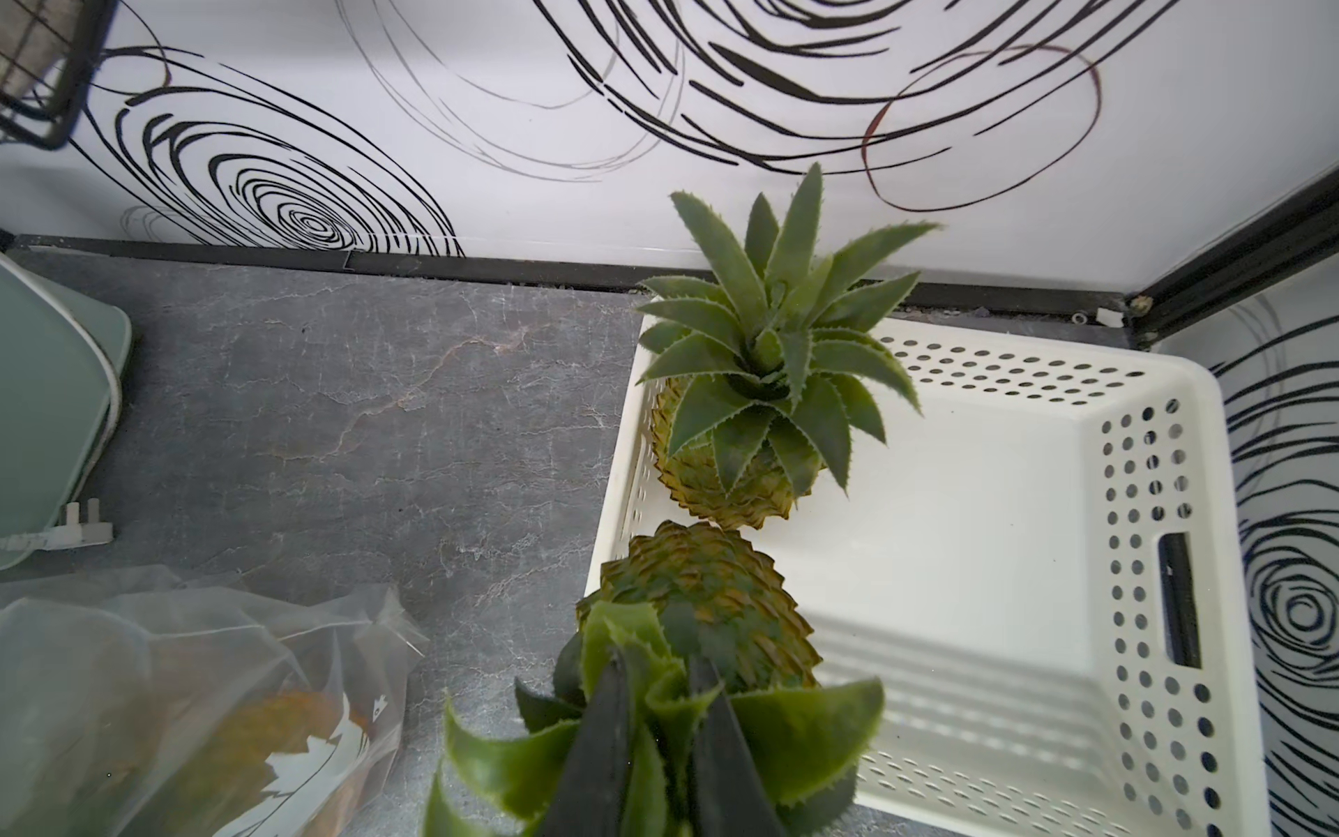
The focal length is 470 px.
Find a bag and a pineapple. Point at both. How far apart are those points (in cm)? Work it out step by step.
Bag: at (202, 710), depth ≈ 15.5 cm
Pineapple: at (764, 350), depth ≈ 16.4 cm
Difference in the image plane ≈ 22.0 cm
Depth difference = 16.4 - 15.5 = 0.9 cm
Straight-line distance = sqrt(difference in the image plane^2 + depth difference^2) = sqrt(22.0^2 + 0.9^2) = 22.0 cm
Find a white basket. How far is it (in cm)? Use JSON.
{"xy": [969, 582], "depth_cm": 32.5}
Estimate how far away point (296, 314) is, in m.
0.452
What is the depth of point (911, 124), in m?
0.285
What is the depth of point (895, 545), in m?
0.337
